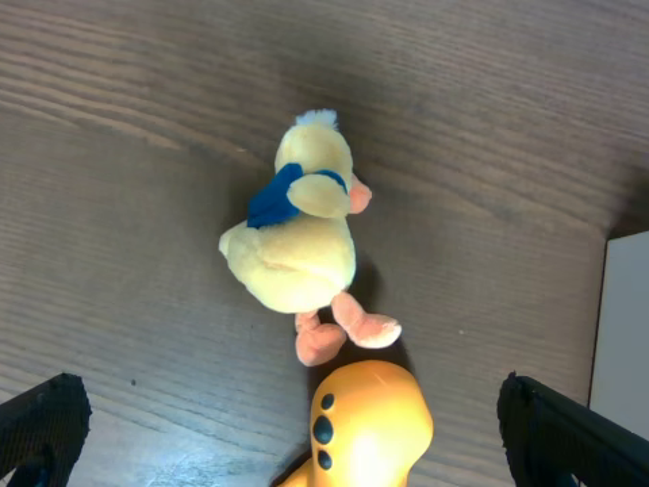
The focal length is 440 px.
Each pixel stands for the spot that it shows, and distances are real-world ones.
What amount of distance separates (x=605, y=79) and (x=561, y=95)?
0.130ft

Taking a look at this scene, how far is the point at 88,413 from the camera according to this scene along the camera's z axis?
0.311ft

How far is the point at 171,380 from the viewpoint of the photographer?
0.268m

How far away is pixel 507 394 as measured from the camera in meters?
0.095

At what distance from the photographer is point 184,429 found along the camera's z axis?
0.264 metres

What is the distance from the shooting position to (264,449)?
0.269 meters

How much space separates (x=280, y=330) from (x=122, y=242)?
119 millimetres

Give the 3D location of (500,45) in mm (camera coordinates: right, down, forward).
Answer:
(134, -152, 346)

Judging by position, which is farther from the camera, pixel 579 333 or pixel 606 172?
pixel 606 172

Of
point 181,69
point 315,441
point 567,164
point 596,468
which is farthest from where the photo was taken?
point 567,164

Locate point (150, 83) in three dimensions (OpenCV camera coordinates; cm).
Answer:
(-12.3, -11.4, 30.1)

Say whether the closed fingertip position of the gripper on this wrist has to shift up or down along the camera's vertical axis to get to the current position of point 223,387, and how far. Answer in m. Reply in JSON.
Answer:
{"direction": "down", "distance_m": 0.057}

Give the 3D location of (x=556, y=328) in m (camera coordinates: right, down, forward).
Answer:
(0.157, 0.058, 0.311)

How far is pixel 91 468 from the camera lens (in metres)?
0.252

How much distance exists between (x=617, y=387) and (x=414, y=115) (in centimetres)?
21.5

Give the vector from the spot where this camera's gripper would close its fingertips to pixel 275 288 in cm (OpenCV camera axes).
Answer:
(-1.8, -1.0, 13.8)

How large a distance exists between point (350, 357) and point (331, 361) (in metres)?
0.013

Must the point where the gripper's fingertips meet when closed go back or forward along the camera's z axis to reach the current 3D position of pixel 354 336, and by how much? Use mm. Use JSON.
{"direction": "forward", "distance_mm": 151}

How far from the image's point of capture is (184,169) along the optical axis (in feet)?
0.962

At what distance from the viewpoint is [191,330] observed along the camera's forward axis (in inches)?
10.83

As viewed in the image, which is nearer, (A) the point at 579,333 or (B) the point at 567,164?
(A) the point at 579,333

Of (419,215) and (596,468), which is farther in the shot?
(419,215)

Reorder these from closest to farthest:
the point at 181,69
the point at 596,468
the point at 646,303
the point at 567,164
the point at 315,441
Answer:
1. the point at 596,468
2. the point at 315,441
3. the point at 646,303
4. the point at 181,69
5. the point at 567,164

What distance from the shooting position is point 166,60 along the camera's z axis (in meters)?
0.306

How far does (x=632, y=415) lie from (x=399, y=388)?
136mm

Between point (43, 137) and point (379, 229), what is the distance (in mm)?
238

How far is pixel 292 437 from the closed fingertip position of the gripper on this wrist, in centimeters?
19.9
